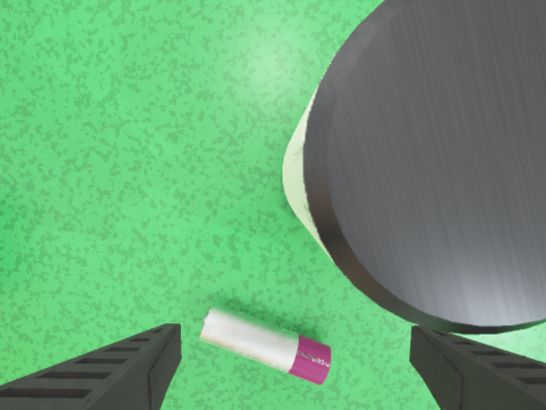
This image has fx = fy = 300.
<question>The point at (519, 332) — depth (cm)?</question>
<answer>Looks like 17.5 centimetres.</answer>
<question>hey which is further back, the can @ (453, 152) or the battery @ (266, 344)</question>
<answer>The battery is farther.</answer>
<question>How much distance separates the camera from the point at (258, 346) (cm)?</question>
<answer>15.3 centimetres from the camera.</answer>
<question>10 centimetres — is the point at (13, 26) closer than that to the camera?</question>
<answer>no</answer>
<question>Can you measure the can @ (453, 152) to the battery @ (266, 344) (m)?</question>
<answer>Just about 0.132 metres.</answer>
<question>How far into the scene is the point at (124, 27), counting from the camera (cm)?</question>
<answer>15.9 centimetres.</answer>
